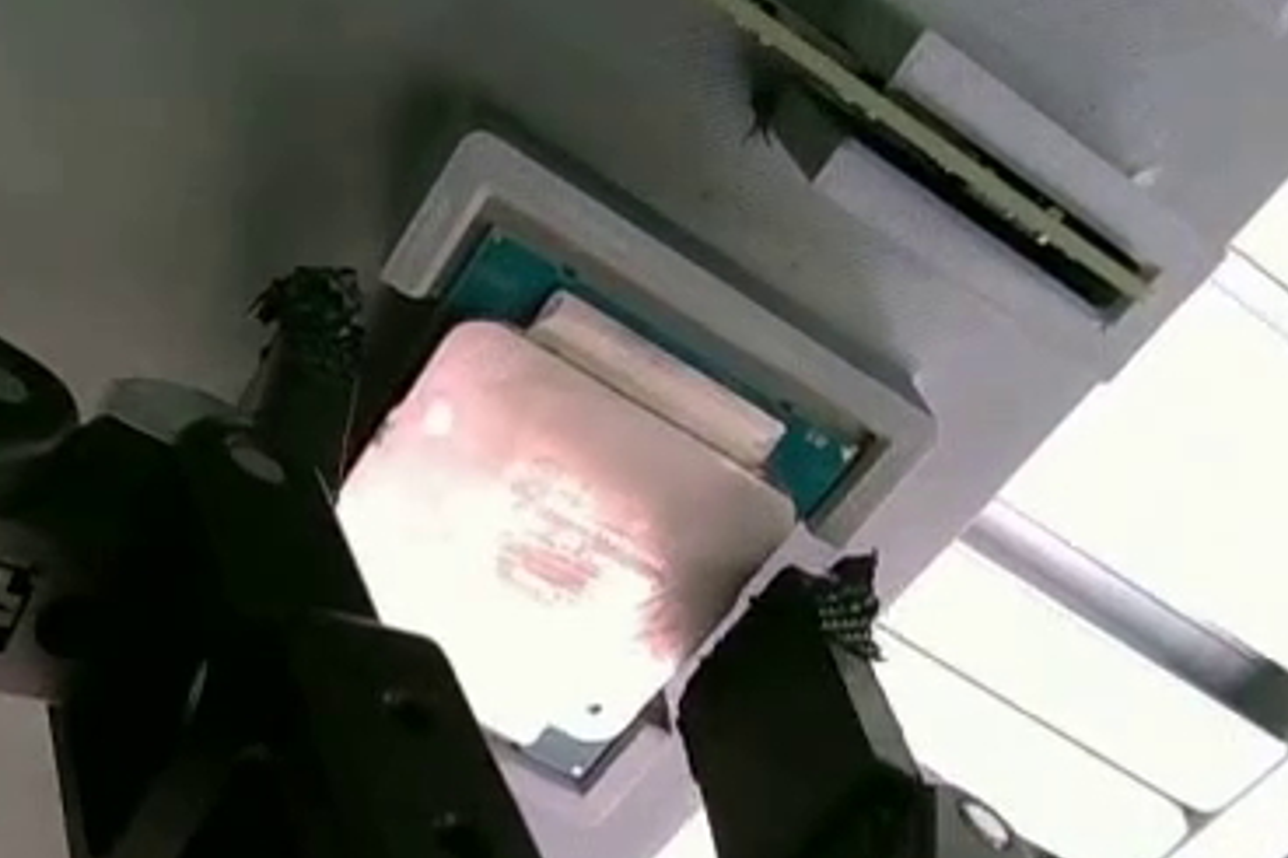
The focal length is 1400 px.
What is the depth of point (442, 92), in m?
0.138
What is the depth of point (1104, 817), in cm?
19.5
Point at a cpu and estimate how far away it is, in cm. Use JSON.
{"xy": [544, 530], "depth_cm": 14.6}
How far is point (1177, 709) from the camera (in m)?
0.185
